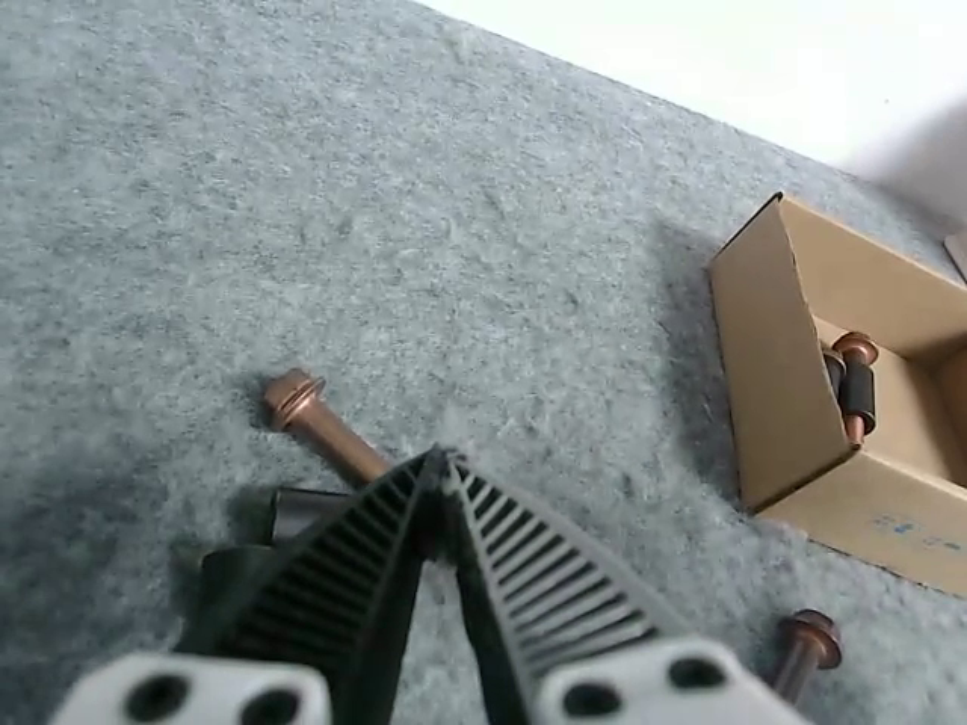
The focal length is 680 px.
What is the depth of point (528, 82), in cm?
38.5
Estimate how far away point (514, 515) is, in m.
0.11
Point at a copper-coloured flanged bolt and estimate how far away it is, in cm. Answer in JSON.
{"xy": [810, 633], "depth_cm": 21.8}
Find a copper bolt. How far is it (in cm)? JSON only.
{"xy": [293, 401], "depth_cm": 18.6}
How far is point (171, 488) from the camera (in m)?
0.17
